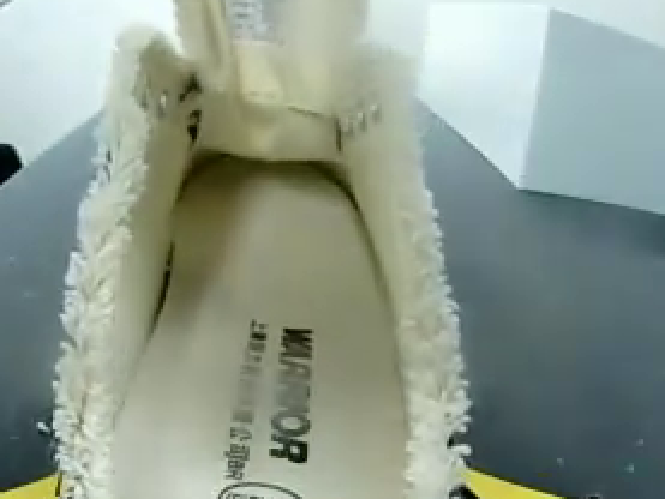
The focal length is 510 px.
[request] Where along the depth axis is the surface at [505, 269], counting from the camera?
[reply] The camera sees the surface at [505, 269] at a depth of 25.0 cm.
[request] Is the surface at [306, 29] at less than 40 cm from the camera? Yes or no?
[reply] Yes
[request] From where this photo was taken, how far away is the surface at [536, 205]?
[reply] The camera sees the surface at [536, 205] at a depth of 34.7 cm.
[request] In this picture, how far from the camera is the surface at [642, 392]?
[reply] From where the picture was taken, the surface at [642, 392] is about 17.1 cm away.
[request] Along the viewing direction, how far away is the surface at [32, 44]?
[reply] In this image, the depth of the surface at [32, 44] is roughly 132.7 cm.
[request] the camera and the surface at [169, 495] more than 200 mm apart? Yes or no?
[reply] No
